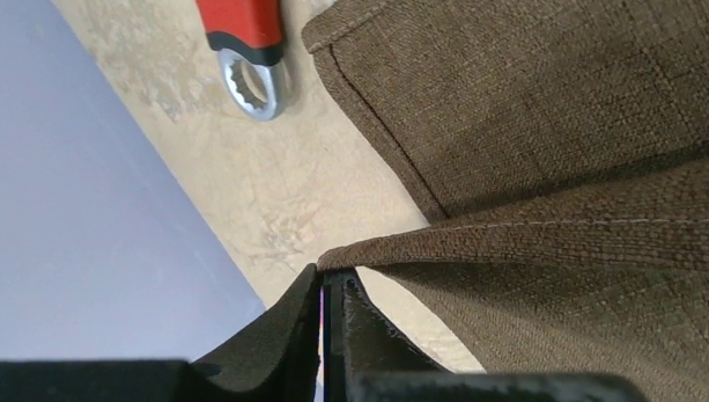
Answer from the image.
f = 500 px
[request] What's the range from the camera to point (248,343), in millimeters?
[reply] That's 86mm.
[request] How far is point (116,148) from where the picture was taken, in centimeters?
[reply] Approximately 35.0cm.
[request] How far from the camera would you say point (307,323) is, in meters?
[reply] Its depth is about 0.100m.
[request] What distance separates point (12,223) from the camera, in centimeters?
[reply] That's 31.1cm.
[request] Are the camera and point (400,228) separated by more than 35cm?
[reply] No
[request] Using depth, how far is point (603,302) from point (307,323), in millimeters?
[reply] That's roughly 85mm.
